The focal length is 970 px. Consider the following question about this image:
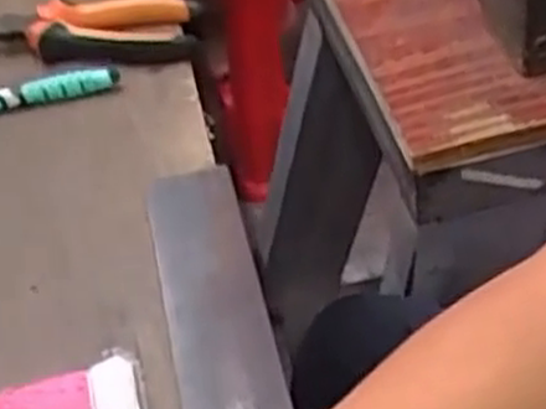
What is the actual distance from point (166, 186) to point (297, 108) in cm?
40.3

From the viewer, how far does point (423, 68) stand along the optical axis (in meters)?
0.67

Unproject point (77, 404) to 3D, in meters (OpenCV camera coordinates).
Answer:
(-0.089, 0.091, 0.449)

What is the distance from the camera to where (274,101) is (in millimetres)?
1569

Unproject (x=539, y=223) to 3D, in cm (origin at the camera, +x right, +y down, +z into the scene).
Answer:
(18.3, 1.3, 67.2)

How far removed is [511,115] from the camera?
0.62m

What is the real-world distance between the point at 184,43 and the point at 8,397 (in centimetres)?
27.7

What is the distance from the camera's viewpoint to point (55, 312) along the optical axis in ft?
1.66

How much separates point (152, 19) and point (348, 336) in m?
0.26

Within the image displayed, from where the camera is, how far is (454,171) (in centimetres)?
62.3

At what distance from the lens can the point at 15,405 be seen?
0.45 m

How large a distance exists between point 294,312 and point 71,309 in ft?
2.12

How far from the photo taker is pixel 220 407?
0.45 meters

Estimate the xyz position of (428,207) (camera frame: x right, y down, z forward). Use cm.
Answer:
(10.2, 0.2, 63.5)

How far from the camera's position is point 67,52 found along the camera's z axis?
25.97 inches

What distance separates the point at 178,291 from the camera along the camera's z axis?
0.49 metres

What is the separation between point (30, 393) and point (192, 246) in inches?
4.34

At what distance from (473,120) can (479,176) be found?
0.123ft
